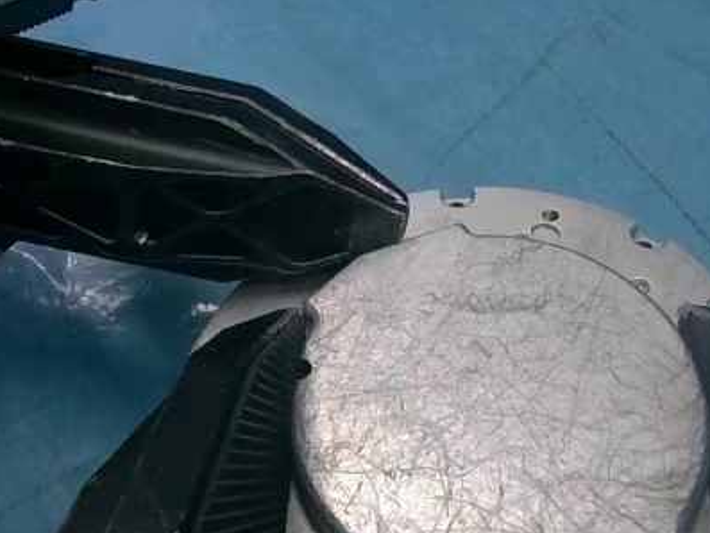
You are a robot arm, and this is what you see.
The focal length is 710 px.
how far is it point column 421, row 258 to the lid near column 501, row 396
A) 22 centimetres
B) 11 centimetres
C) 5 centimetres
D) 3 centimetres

D) 3 centimetres

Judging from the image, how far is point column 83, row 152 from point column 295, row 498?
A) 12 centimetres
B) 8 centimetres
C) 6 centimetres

C) 6 centimetres

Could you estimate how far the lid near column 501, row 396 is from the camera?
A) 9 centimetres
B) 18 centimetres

A) 9 centimetres

